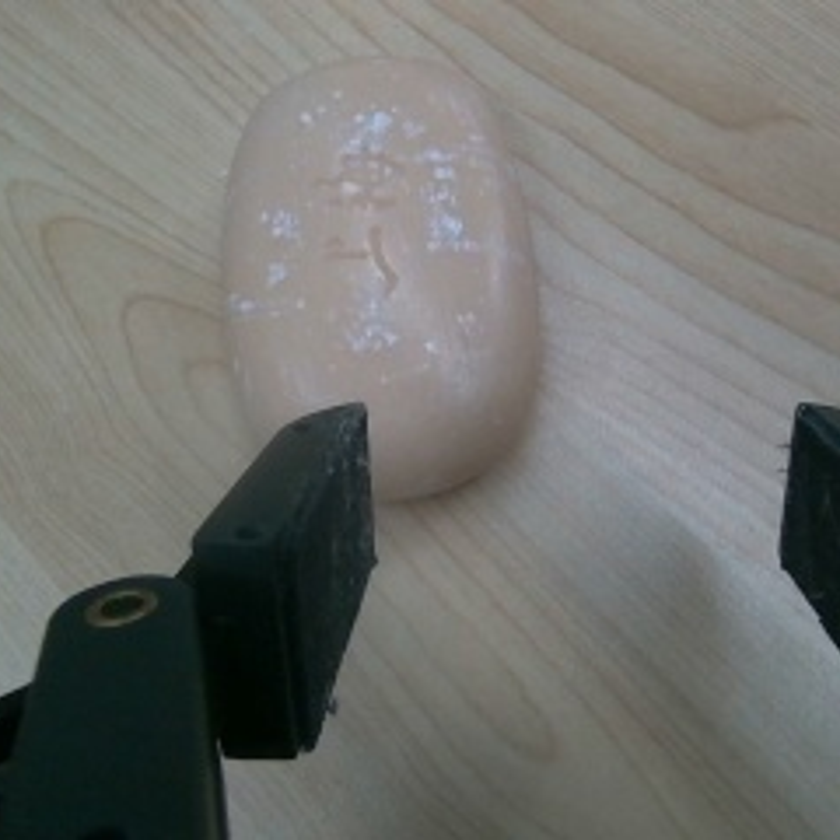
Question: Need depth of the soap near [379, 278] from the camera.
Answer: 12.9 cm

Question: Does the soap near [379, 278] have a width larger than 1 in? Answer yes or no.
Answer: yes

